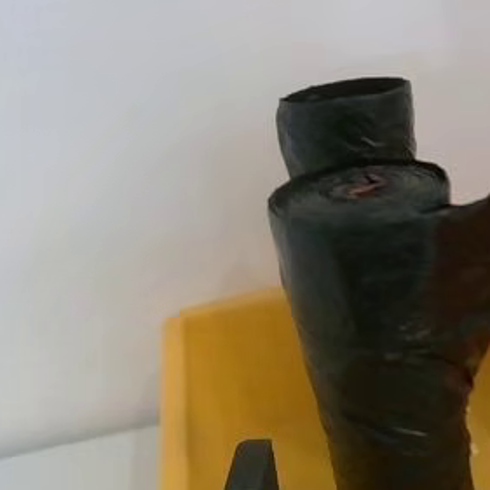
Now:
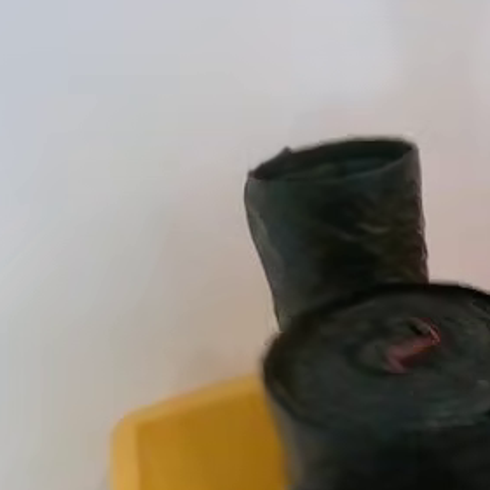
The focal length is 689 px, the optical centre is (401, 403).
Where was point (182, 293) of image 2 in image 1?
[224, 213]
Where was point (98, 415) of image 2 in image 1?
[151, 315]
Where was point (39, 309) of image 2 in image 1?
[110, 219]
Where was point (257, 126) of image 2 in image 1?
[288, 74]
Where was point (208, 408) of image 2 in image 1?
[241, 310]
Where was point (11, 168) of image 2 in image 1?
[96, 99]
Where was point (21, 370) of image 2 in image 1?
[93, 270]
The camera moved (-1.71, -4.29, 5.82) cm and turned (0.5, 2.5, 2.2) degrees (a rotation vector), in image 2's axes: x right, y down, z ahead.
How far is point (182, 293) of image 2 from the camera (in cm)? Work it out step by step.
Match in image 1: (224, 213)
Lens distortion: small
Corrected for the turn = (224, 213) rotated by (-0.5, -2.5, -2.2) degrees = (185, 225)
Disparity in y = 225 - 293 = -68 px
Pixels from centre = 225 - 403 = -178 px
Depth = (focal length * move down - pixels from centre * move ahead) / disparity = (689 * (-4.29) - (-178) * 5.82) / (-68) = (-2955.81 - (-1035.96)) / (-68) = -1919.85 / (-68) = 28.2 cm
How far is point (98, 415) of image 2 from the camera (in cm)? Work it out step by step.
Match in image 1: (151, 315)
Lens distortion: small
Corrected for the turn = (151, 315) rotated by (-0.5, -2.5, -2.2) degrees = (114, 330)
Disparity in y = 330 - 415 = -85 px
Pixels from centre = 330 - 403 = -73 px
Depth = (focal length * move down - pixels from centre * move ahead) / disparity = (689 * (-4.29) - (-73) * 5.82) / (-85) = (-2955.81 - (-424.86)) / (-85) = -2530.95 / (-85) = 29.8 cm
